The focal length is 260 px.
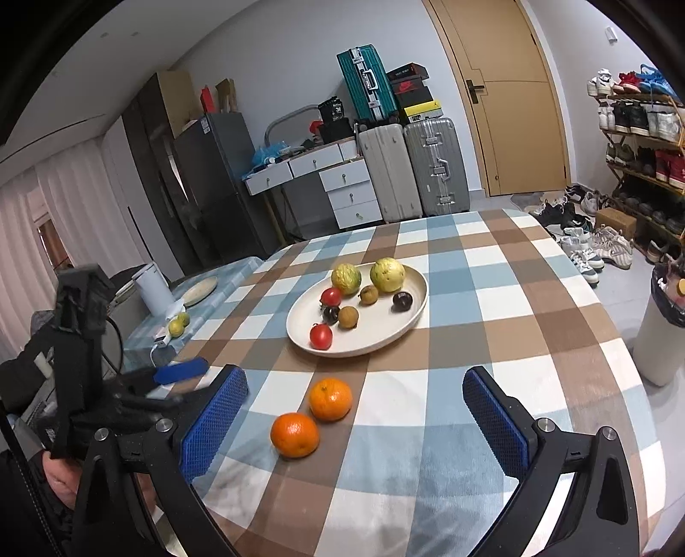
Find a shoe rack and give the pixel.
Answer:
[642, 145]

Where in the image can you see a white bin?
(661, 330)

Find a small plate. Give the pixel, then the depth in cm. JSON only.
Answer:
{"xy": [200, 289], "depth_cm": 97.3}

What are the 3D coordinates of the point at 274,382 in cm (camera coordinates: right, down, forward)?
(-9.9, 10.6, 30.2)

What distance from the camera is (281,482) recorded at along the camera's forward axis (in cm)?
18.6

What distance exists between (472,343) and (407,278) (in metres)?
0.153

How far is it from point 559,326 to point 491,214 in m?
0.391

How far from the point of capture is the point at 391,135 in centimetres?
149.9

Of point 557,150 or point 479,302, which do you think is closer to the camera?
point 479,302

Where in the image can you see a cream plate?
(385, 338)

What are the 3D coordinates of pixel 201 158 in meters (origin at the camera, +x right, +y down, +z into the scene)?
(-1.334, -1.203, 1.769)

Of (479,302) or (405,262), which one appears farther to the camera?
(405,262)

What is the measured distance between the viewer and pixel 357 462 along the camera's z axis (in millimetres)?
190

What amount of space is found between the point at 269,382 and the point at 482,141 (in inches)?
92.93

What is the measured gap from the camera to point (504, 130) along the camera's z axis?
1.637 metres

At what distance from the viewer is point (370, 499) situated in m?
0.158

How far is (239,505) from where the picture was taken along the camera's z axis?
0.167 meters

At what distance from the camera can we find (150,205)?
2219mm

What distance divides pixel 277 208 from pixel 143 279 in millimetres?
1558

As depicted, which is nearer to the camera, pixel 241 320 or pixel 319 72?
pixel 241 320

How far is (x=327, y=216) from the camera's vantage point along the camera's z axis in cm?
241.8

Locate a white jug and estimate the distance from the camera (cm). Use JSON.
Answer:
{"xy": [152, 288], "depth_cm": 93.1}
